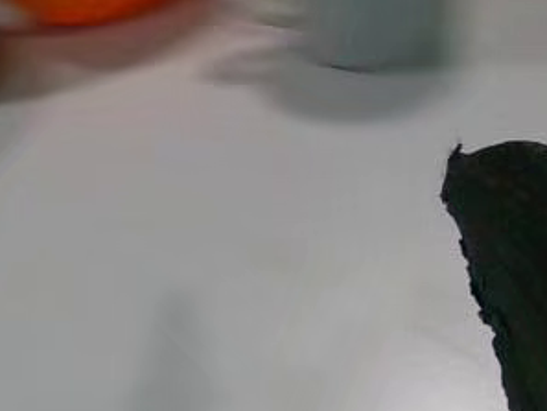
Pixel [218, 163] or pixel [209, 65]: which one is farther away from the camera?
(A) pixel [209, 65]
(B) pixel [218, 163]

A

Pixel [536, 199] or pixel [304, 80]: which one is farther away from the camera?
(A) pixel [536, 199]
(B) pixel [304, 80]

B

Pixel [339, 113] or pixel [490, 262]: which one is farther away from the camera?
(A) pixel [339, 113]
(B) pixel [490, 262]

A

At what distance from the camera does pixel [442, 45] appear?
(A) 47.6 inches
(B) 13.4 inches
(C) 25.3 inches
(D) 7.1 inches

B

how far is it pixel [490, 262] to pixel [209, 65]
(A) 11.0 inches
(B) 6.3 inches

A

Work out how far pixel [536, 199] is from pixel [218, 163].
(A) 8.7 inches
(B) 25.0 inches
(C) 5.1 inches
(D) 14.7 inches

A

